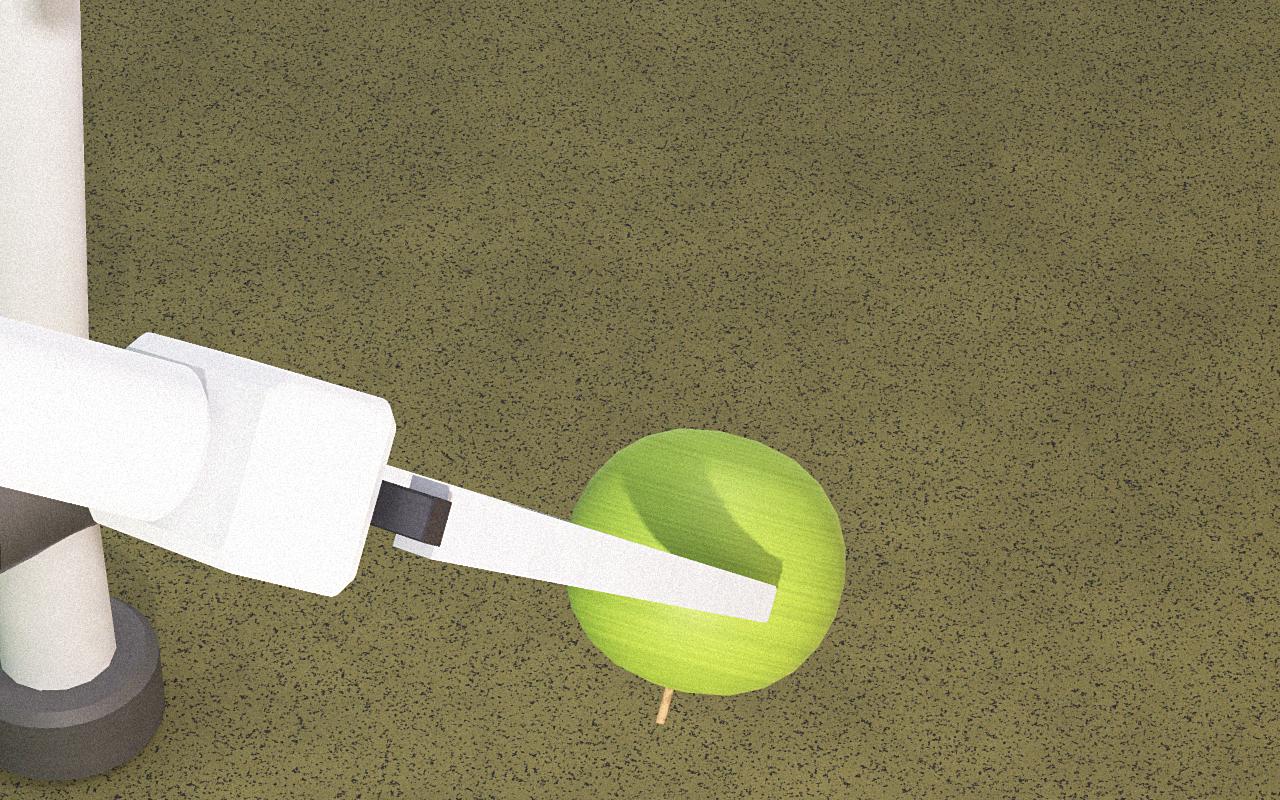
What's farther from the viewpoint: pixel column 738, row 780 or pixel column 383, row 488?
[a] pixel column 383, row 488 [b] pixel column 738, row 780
b

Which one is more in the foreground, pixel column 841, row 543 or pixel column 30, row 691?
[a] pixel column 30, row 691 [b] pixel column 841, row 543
b

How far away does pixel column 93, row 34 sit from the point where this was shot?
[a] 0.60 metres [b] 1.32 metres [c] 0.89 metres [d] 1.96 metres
d

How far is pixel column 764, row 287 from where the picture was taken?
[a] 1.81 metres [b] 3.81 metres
a

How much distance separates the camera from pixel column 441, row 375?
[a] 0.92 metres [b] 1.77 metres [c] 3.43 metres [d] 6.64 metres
b

